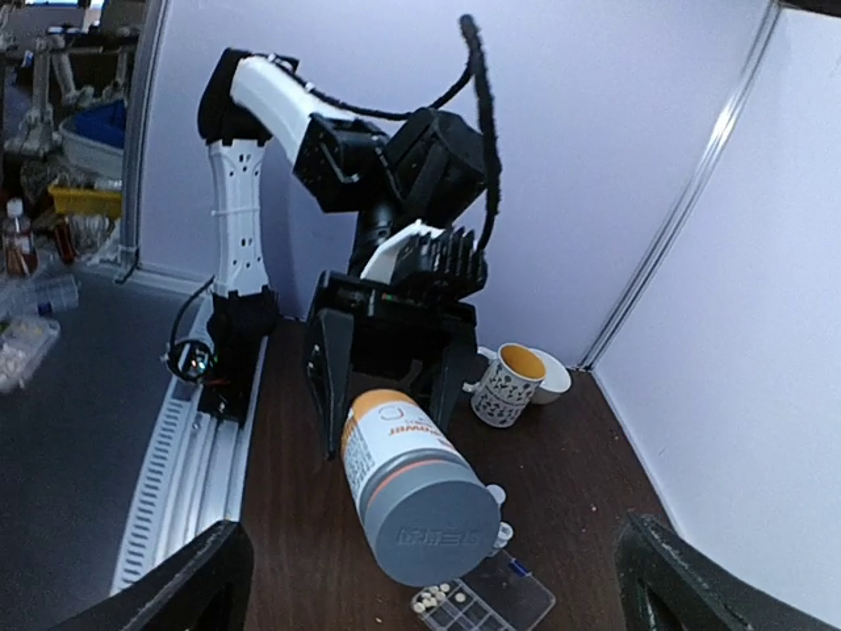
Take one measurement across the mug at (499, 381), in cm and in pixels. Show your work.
True span ~ 13.6 cm
Edges: (477, 416), (522, 346)
Span in pixels = sqrt((522 - 477)**2 + (416 - 346)**2) = 83 px
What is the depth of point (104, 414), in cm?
46.4
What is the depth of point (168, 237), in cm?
69.6
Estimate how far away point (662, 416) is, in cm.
78.5
